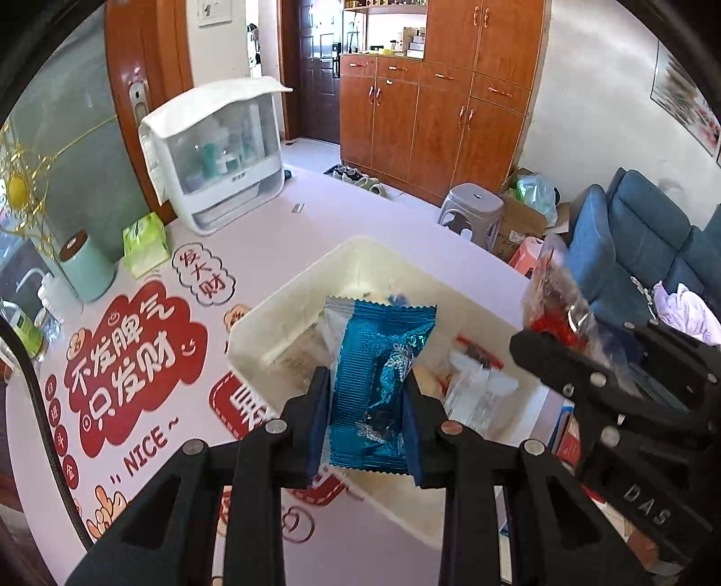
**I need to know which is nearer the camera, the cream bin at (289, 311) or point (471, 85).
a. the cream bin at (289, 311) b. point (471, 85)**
a

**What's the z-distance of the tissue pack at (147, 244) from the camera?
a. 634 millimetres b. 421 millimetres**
b

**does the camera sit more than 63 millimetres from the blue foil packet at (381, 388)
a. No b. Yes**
b

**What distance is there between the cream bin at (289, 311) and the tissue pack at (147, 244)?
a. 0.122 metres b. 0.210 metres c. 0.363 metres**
c

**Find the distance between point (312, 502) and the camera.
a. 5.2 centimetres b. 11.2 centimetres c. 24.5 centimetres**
c

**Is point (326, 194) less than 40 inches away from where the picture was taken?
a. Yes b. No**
a

